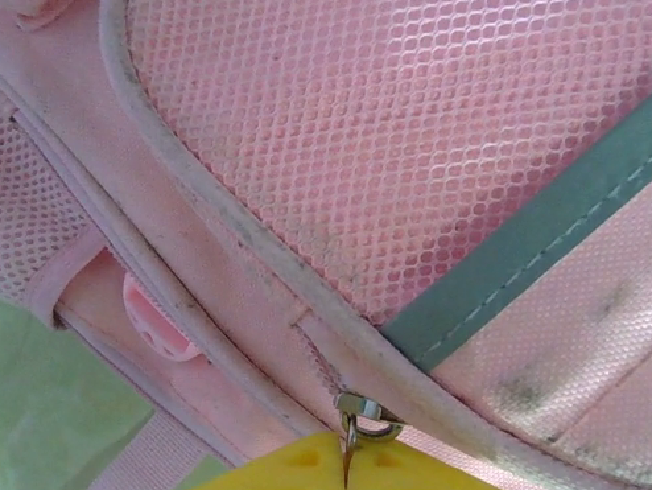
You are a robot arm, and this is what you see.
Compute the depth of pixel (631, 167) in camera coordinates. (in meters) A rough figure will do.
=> 0.07 m
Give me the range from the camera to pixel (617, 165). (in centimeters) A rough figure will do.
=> 8 cm
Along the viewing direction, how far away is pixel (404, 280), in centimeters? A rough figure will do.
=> 8 cm
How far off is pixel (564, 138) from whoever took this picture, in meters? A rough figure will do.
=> 0.08 m
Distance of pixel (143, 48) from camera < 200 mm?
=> yes
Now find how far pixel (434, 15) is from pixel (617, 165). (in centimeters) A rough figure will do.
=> 4 cm
